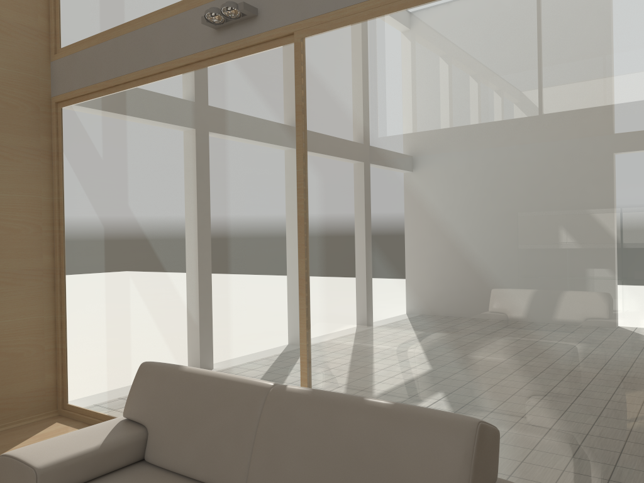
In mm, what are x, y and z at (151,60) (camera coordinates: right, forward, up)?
(-1209, 3965, 1285)

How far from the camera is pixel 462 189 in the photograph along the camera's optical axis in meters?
2.65

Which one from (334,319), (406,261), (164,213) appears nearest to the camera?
(406,261)

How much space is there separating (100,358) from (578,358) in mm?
3534

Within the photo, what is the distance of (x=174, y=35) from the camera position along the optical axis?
382 cm

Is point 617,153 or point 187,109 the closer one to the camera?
point 617,153

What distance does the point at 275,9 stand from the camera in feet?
10.8

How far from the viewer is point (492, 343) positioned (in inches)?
101

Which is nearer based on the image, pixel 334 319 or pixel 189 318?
pixel 334 319

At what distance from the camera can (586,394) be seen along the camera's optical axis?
2347 mm

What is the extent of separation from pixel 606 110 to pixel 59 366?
4472mm

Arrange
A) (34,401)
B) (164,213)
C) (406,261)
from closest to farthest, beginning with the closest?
1. (406,261)
2. (164,213)
3. (34,401)

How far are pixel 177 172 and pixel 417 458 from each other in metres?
2.68

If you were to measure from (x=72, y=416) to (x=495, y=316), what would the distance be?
369 centimetres

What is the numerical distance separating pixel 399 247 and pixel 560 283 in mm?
791

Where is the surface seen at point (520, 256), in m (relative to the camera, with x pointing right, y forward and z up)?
(0.89, 2.50, -0.07)

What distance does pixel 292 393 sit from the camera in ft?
7.38

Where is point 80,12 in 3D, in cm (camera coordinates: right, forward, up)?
(-196, 452, 186)

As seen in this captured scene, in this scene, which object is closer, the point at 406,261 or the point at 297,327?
the point at 406,261

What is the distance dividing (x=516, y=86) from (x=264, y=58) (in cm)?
157

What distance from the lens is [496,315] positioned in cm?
256

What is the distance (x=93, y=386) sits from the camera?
177 inches

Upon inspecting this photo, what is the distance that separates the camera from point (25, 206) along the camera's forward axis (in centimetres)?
455
